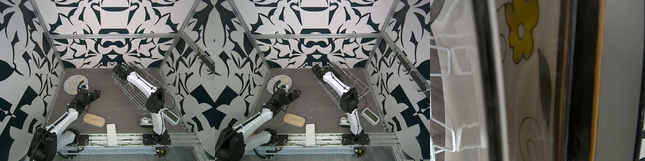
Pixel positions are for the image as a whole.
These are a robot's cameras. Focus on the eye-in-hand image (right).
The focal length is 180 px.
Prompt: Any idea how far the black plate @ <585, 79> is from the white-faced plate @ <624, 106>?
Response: 6.2 centimeters.

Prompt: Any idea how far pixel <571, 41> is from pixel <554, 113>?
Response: 3.0 centimeters.

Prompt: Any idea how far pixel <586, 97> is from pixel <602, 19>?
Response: 4.4 centimeters.

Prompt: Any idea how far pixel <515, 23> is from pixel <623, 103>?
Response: 11.1 centimeters.

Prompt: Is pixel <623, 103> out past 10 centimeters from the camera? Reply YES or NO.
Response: YES.

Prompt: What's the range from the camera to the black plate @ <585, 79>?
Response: 12.8 centimeters.

